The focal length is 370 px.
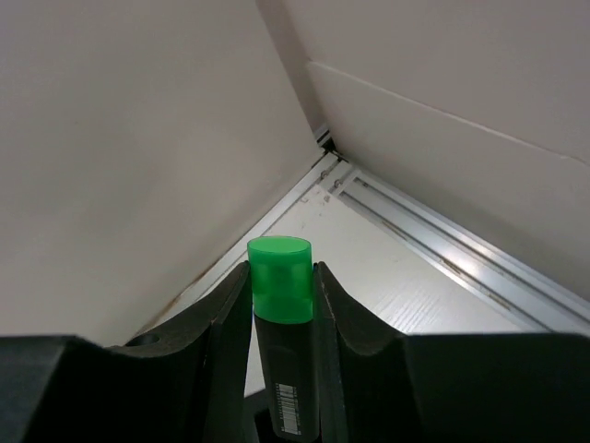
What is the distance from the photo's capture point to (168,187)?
435 millimetres

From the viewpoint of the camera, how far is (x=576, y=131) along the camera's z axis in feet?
0.794

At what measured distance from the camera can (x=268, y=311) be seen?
0.458ft

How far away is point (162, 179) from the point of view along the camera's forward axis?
0.424 metres

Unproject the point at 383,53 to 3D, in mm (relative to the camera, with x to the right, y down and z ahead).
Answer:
(78, -154, 328)

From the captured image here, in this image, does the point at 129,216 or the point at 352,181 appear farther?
the point at 352,181

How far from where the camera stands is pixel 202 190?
467mm

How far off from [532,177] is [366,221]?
0.671ft

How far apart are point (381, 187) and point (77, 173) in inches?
14.56

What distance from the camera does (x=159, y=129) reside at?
1.283 ft

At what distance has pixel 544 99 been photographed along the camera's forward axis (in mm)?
242

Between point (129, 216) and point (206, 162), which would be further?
point (206, 162)

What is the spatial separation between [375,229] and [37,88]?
378mm

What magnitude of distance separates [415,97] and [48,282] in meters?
0.432

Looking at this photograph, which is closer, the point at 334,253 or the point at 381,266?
the point at 381,266

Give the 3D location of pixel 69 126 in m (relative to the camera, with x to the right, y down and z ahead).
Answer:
(-0.211, -0.090, 0.335)

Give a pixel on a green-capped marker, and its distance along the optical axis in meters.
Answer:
(280, 263), 0.131 meters

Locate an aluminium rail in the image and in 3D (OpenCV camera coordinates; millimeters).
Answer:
(442, 245), at (177, 25, 440)

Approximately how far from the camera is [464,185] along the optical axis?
39.4 cm
